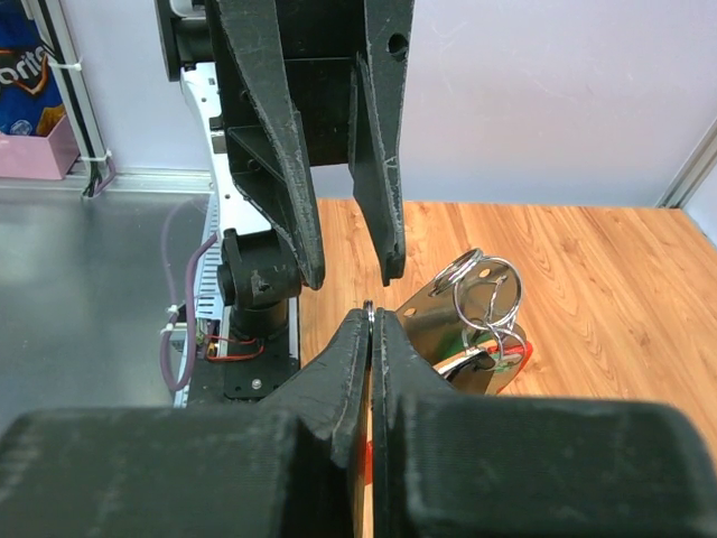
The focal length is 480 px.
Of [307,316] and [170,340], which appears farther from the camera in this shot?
[307,316]

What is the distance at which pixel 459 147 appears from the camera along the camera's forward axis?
2.595ft

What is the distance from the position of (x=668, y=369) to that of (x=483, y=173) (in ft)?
1.360

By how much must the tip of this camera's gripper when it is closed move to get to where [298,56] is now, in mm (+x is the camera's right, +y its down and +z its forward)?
(-21, -99, 36)

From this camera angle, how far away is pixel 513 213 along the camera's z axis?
2.631ft

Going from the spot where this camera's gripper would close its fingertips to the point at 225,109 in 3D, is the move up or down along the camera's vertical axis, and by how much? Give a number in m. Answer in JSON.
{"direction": "up", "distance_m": 0.079}

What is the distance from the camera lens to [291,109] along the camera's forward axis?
0.160 m

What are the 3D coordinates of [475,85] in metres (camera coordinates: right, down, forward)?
(0.177, -0.277, 0.718)

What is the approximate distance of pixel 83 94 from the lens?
2.162ft

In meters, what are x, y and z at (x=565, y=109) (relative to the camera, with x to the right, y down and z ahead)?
(0.332, -0.256, 0.757)

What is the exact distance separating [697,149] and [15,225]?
1.093 m

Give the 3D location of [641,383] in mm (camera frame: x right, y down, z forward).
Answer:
(353, 143, 588)

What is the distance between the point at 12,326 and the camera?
547 mm

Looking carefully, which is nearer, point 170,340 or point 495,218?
point 170,340

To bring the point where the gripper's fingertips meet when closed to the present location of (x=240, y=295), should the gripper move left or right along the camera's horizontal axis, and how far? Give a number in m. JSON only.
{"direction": "left", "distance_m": 0.110}

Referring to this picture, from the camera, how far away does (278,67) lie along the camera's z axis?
0.159 metres

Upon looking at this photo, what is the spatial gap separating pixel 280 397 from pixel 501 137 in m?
0.781

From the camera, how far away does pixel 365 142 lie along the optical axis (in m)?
0.178

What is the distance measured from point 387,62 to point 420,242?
565mm

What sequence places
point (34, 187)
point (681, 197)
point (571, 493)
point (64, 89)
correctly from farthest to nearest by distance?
point (681, 197), point (34, 187), point (64, 89), point (571, 493)

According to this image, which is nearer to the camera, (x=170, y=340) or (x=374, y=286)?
(x=170, y=340)

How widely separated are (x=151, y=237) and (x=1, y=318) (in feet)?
0.642

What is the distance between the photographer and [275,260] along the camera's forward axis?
473 millimetres

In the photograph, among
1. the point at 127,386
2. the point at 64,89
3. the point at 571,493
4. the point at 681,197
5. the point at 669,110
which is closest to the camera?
the point at 571,493

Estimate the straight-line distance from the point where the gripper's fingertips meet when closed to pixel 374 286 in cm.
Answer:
50.4

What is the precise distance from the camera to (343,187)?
0.813m

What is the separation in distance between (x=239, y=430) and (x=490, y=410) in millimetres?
18
